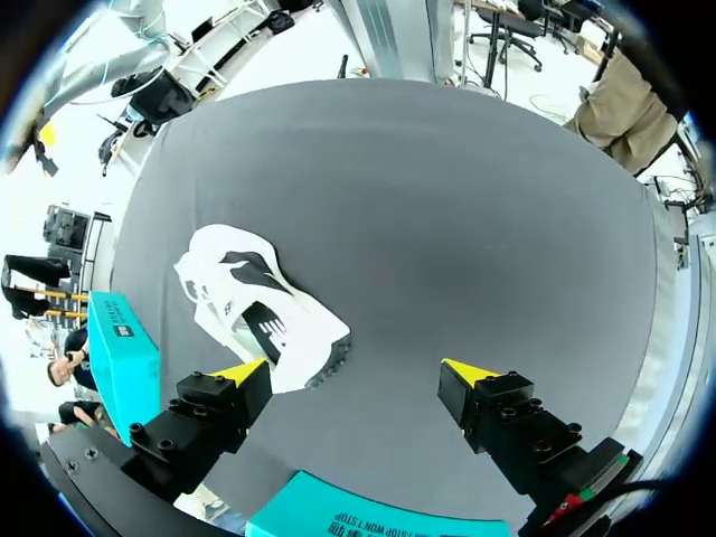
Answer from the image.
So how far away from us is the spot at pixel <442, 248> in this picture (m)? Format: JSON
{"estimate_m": 0.256}

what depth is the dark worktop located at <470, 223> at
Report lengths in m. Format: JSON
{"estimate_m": 0.250}

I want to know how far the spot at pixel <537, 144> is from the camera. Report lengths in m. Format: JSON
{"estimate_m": 0.232}

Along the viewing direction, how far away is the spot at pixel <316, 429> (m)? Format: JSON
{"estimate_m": 0.266}

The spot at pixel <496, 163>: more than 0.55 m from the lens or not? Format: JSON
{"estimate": false}

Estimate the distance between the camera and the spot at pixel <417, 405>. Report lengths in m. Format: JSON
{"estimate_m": 0.238}

